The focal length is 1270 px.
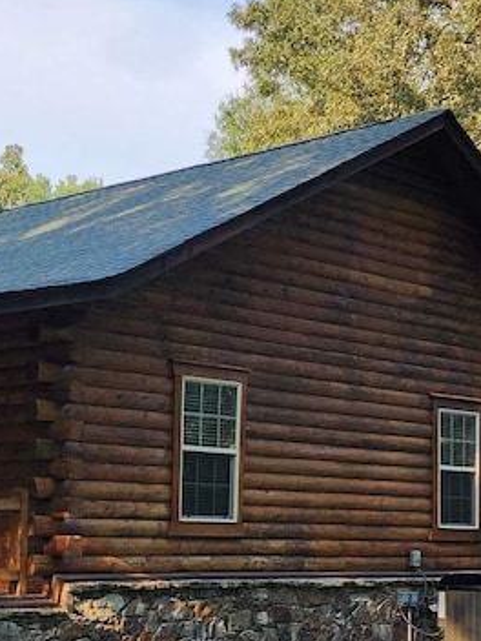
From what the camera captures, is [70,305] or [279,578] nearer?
[70,305]

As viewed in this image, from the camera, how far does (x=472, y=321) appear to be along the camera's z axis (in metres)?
17.7

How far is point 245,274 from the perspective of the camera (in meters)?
14.4

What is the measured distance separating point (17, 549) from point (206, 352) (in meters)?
3.09

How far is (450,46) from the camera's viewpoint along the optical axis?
2886 centimetres

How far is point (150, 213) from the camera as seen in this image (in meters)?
14.8

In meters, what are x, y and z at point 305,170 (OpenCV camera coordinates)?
(0.71, -1.67, 14.87)

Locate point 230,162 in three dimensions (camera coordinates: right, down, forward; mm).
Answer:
(-149, -2045, 17261)

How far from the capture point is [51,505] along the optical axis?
40.5ft

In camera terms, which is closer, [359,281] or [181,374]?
[181,374]

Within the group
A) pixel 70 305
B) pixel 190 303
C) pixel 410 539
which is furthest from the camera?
pixel 410 539

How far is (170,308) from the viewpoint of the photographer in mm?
13522

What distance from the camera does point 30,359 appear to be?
43.3ft

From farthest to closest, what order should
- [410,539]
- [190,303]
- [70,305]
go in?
1. [410,539]
2. [190,303]
3. [70,305]

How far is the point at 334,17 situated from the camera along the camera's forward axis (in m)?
38.9

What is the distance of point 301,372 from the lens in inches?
593

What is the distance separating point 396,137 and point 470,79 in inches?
535

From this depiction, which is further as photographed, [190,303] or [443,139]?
[443,139]

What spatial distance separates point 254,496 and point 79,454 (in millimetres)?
2662

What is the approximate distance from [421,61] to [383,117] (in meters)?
1.77

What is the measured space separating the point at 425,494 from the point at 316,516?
2.23 metres

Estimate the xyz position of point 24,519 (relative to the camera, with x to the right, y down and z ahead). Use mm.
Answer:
(-2083, 1915, 12088)

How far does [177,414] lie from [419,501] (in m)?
4.53
